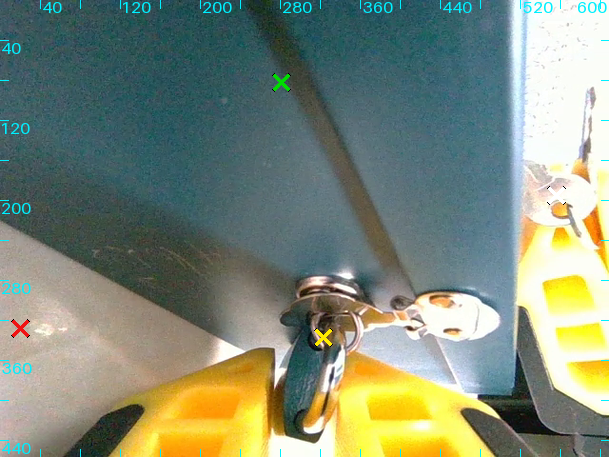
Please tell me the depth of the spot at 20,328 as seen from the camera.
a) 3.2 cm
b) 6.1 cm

b) 6.1 cm

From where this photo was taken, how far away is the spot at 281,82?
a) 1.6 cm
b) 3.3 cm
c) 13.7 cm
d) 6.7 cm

b) 3.3 cm

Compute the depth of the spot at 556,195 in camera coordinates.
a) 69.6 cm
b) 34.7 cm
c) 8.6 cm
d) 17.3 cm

c) 8.6 cm

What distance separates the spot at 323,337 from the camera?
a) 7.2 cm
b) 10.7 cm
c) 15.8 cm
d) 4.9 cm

a) 7.2 cm

